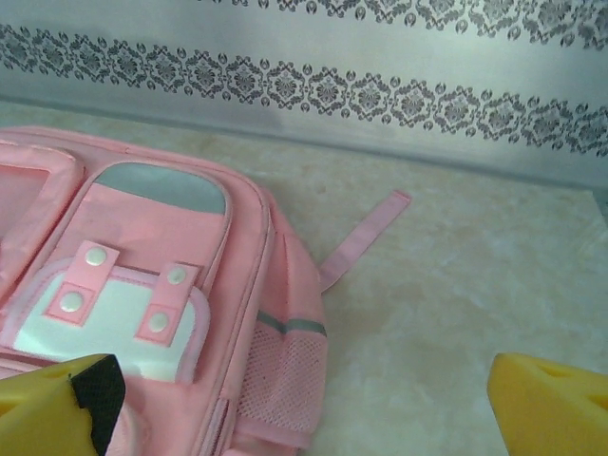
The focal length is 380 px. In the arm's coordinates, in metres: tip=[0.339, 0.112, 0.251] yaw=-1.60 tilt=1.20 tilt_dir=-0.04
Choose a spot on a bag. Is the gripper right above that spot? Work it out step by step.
Bag: pixel (150, 256)
Where the gripper would land: below the image
Offset right in the image ≈ -0.108 m
Offset up in the image ≈ 0.133 m
Image right, in the arm's axes = (cos(yaw), sin(yaw)) = (cos(-1.60), sin(-1.60)) = (-0.029, -1.000)
Image up, in the arm's axes = (-sin(yaw), cos(yaw)) = (1.000, -0.029)
Move = offset right × image right + offset up × image up = -0.108 × (-0.029, -1.000) + 0.133 × (1.000, -0.029) = (0.136, 0.104) m
Goal = tip + move = (0.339, 0.112) + (0.136, 0.104) = (0.475, 0.216) m
Length of the move = √(0.136² + 0.104²) = 0.171 m
Lined up (within 0.02 m)? 0.171 ≥ 0.02, so no
